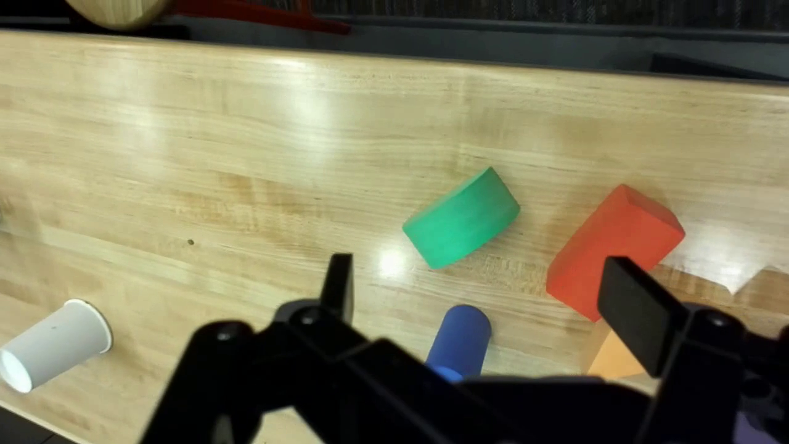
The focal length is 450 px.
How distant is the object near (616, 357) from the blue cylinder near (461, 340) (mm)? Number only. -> 98
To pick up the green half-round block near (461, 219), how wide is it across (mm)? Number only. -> 40
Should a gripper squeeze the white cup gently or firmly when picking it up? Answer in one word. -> Gently
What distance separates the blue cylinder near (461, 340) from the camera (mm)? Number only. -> 318
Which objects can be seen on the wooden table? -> A green block, a red block, a blue cylinder, an orange block and a white cup are on the table.
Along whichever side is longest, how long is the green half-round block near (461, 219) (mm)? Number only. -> 75
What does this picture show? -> A black gripper is held over a light wooden table with several colourful blocks and a white cup lying on its side.
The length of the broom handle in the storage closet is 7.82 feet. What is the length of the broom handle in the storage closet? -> The broom handle is 7.82 feet long.
